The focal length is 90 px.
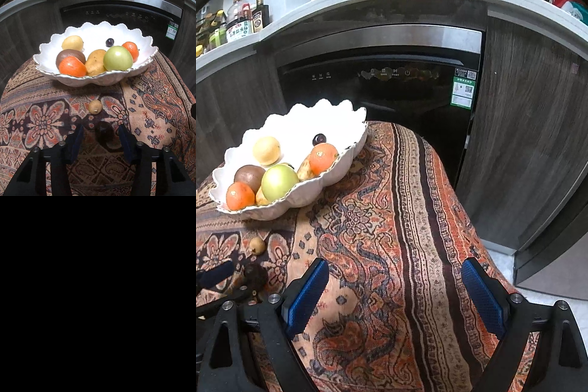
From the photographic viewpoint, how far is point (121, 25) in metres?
0.228

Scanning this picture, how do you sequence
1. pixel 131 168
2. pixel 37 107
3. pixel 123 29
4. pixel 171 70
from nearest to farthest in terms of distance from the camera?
pixel 131 168 < pixel 37 107 < pixel 171 70 < pixel 123 29

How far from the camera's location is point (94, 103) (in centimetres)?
13.8

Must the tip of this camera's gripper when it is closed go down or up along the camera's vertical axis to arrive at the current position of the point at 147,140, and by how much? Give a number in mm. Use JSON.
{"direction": "down", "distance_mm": 23}

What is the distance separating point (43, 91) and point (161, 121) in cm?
24.7

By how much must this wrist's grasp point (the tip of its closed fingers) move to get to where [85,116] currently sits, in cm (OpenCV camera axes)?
(-2.5, -1.1, 1.8)

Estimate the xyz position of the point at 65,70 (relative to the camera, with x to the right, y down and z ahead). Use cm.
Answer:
(-4.8, -4.0, 12.6)

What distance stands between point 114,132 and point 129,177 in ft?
0.241

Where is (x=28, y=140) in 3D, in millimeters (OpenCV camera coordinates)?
(-131, 77, 123)

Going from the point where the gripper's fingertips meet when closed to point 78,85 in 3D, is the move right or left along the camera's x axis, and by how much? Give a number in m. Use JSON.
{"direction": "left", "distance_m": 0.034}

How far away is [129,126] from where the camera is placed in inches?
5.19

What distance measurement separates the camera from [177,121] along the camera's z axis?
119 mm

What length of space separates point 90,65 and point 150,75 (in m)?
0.138

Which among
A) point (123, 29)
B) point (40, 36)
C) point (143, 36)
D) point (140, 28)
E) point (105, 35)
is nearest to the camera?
point (123, 29)

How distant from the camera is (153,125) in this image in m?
0.126

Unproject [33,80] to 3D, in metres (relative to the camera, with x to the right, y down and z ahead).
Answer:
(-0.180, -0.050, 0.209)

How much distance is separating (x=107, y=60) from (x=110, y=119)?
9.0cm

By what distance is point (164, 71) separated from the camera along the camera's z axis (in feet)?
0.632

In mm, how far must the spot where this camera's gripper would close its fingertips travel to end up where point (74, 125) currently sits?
44

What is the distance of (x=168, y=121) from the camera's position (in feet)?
0.406

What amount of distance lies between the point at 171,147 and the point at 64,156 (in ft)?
0.510

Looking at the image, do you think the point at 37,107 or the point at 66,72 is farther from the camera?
the point at 37,107

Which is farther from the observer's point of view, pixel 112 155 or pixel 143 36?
pixel 143 36

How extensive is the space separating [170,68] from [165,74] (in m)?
0.045

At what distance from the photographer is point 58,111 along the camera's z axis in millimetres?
155

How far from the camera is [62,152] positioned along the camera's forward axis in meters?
0.065

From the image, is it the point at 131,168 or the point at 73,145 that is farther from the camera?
the point at 131,168
